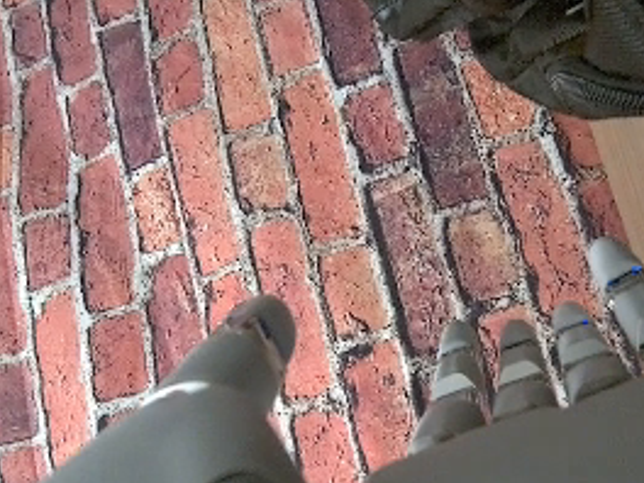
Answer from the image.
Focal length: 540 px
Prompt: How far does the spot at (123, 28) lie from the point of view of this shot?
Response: About 77.3 centimetres from the camera.

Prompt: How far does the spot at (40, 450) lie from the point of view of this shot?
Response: About 65.6 centimetres from the camera.

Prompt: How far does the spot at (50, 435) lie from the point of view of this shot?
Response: About 65.5 centimetres from the camera.

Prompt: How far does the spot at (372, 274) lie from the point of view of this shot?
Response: About 56.0 centimetres from the camera.

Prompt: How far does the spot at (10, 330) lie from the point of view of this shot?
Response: About 70.7 centimetres from the camera.

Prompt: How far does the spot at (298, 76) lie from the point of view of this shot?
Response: About 65.7 centimetres from the camera.

